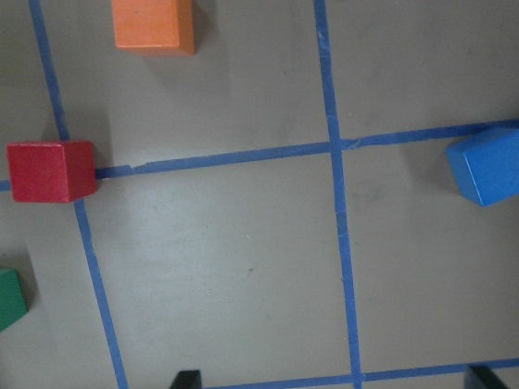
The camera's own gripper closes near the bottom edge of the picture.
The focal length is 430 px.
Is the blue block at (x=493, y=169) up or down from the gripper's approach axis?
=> up
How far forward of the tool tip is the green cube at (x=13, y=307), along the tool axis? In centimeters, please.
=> 25.3
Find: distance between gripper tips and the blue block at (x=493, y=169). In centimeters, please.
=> 25.7
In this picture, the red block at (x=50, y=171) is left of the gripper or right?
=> left
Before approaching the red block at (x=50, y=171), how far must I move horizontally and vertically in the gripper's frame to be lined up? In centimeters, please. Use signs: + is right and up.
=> (-21.7, 7.7)
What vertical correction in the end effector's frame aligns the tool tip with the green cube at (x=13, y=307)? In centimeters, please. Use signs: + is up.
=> -5.4
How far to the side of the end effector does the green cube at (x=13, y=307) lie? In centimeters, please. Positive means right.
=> -29.1
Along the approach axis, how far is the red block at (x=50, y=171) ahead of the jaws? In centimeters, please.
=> 20.4
